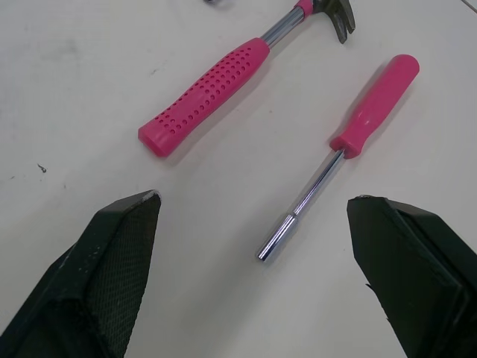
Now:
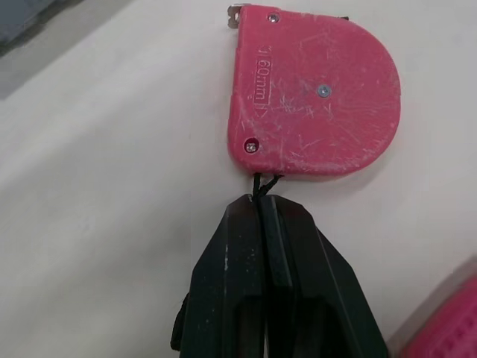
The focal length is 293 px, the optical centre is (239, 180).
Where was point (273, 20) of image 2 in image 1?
out of view
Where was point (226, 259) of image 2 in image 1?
on the gripper
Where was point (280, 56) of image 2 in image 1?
out of view
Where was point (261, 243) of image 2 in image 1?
on the gripper
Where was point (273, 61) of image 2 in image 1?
out of view
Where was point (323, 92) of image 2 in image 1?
out of view
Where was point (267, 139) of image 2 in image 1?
out of view
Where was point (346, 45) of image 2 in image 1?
out of view
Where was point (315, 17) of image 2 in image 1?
out of view
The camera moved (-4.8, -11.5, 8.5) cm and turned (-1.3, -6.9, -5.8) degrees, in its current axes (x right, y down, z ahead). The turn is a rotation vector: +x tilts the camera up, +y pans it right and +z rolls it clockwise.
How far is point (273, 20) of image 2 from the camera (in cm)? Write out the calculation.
Match in image 1: out of view, so can't triangulate
Depth by eye ~ 9.8 cm
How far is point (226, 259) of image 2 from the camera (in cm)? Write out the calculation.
Match in image 1: it moves with the camera, so can't triangulate
Depth by eye ~ 6.3 cm
